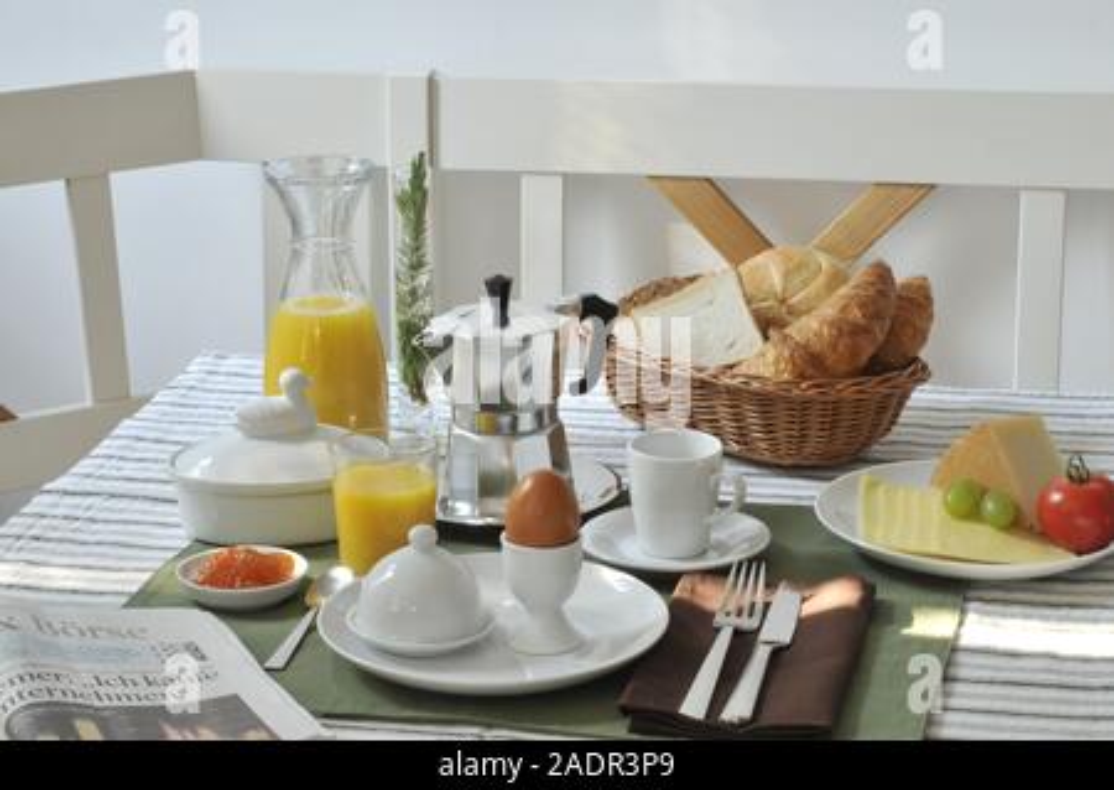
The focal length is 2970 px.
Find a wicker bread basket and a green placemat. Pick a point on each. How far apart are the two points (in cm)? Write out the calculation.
Wicker bread basket: at (758, 402), depth ≈ 209.2 cm
Green placemat: at (597, 699), depth ≈ 173.4 cm
Gap across the image ≈ 20.9 cm
Depth gap = 209.2 - 173.4 = 35.8 cm
Total distance = sqrt(gap across the image^2 + depth gap^2) = sqrt(20.9^2 + 35.8^2) = 41.5 cm
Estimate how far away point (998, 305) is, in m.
2.774
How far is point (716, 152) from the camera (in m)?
2.645
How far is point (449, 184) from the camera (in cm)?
287.9
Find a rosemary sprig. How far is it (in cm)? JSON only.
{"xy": [414, 276], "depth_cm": 216.8}
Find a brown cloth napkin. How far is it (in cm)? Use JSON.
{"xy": [785, 677], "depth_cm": 174.7}
